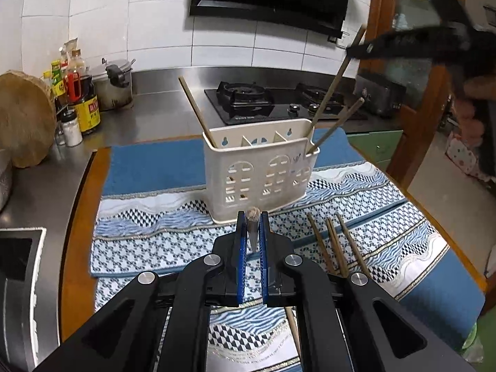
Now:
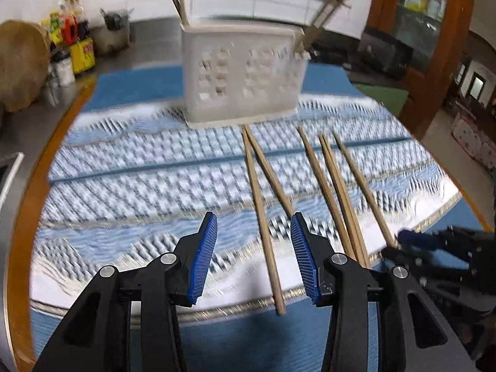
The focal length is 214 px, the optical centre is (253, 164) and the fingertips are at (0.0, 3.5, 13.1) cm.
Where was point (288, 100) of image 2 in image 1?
[299, 190]
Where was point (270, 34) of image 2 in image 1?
[286, 144]
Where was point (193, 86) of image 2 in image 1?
[220, 194]
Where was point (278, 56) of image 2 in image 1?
[293, 160]
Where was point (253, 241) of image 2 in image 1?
[281, 321]
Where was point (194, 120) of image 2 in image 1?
[221, 219]
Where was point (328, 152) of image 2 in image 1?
[334, 237]
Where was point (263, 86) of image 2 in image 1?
[280, 185]
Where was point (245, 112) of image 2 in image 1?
[263, 206]
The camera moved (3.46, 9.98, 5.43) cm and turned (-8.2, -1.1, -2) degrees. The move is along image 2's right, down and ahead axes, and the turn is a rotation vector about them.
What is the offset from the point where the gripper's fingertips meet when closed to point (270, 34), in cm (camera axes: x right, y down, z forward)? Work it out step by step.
In image 1: (286, 144)
Lens distortion: too large to triangulate
Depth by eye ~ 23.9 cm
Right of the camera ~ 2.1 cm
Down from the camera ~ -16.8 cm
From the fingertips = (right, down, depth) - fingertips = (2.1, -16.8, 23.9) - (0.0, 3.5, 13.1) = (2.1, -20.3, 10.8) cm
Is that point where the fingertips would close? no
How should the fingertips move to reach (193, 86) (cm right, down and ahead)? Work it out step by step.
In image 1: (220, 194)
Lens distortion: too large to triangulate
Depth by eye ~ 25.9 cm
Right of the camera ~ -7.9 cm
Down from the camera ~ -10.2 cm
From the fingertips = (right, down, depth) - fingertips = (-7.9, -10.2, 25.9) - (0.0, 3.5, 13.1) = (-7.9, -13.7, 12.8) cm
Is that point where the fingertips would close? no
